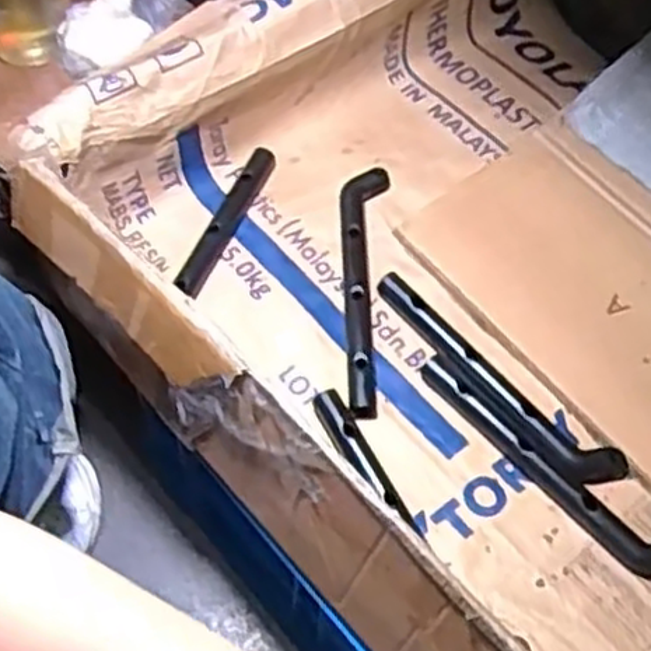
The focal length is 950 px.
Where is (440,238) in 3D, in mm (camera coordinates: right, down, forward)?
(101, -77, 843)

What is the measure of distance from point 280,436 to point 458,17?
20.25 inches

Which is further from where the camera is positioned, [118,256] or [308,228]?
[308,228]

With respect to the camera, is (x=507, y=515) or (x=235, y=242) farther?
(x=235, y=242)

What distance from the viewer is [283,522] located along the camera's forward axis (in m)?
0.688

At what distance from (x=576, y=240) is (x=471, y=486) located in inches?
9.70

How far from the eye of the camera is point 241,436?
0.674 m

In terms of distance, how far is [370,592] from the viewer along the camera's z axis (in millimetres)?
648

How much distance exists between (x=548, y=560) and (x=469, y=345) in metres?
0.185

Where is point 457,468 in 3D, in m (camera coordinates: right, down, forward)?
(0.104, 0.113, 0.753)

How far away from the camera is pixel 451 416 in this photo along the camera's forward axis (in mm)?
773

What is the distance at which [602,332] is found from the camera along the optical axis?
2.660 ft

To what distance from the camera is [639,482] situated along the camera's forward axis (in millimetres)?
752

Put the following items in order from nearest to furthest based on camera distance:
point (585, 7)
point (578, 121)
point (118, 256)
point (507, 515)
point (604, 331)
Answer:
point (118, 256) < point (507, 515) < point (604, 331) < point (578, 121) < point (585, 7)

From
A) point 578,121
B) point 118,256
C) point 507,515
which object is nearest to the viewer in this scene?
point 118,256

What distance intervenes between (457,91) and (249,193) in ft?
0.804

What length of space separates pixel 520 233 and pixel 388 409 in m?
0.204

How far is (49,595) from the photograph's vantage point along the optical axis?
1.168ft

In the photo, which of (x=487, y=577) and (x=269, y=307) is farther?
(x=269, y=307)

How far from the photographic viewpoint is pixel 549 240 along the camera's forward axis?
0.841m

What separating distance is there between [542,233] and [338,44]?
24.9 centimetres

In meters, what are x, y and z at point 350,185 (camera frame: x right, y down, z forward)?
(0.023, -0.127, 0.858)

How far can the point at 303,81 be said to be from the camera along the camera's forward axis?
2.864ft
